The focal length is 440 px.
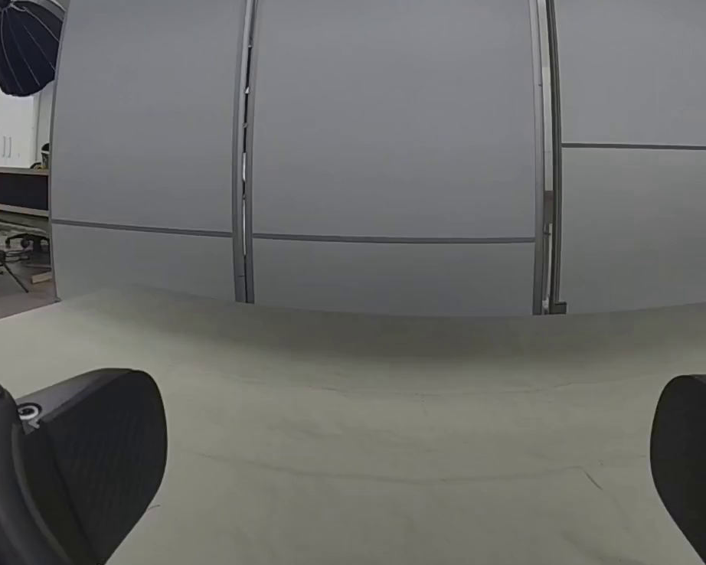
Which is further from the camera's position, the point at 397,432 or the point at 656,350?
the point at 656,350

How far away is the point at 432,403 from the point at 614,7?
4.569ft

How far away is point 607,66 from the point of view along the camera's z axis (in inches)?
44.16

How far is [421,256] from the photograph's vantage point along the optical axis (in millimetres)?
1378

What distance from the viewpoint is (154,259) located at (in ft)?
5.074

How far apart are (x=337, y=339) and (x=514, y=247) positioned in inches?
28.78

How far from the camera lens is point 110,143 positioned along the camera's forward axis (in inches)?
58.68

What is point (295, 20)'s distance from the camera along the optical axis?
1.279 m

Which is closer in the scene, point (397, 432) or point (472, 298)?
point (397, 432)

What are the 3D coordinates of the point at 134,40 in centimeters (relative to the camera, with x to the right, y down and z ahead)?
(-89.4, -87.2, 138.8)

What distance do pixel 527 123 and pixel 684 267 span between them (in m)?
0.764

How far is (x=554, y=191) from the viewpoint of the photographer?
1.254 meters

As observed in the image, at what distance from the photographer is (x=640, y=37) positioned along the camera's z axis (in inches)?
42.24

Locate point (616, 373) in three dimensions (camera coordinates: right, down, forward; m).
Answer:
(0.415, 0.171, 0.623)

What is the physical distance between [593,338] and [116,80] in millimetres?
1793

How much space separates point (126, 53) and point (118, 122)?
274 millimetres

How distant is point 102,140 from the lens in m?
1.496

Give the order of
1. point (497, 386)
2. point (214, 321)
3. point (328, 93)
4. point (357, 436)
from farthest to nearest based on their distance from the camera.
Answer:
point (328, 93) → point (214, 321) → point (497, 386) → point (357, 436)

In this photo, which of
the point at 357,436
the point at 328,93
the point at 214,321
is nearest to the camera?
the point at 357,436

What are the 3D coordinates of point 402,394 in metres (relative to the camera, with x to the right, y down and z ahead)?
(0.069, 0.169, 0.641)

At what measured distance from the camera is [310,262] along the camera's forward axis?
1445 mm

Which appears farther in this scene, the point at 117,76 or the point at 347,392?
the point at 117,76

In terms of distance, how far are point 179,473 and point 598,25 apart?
1581 mm
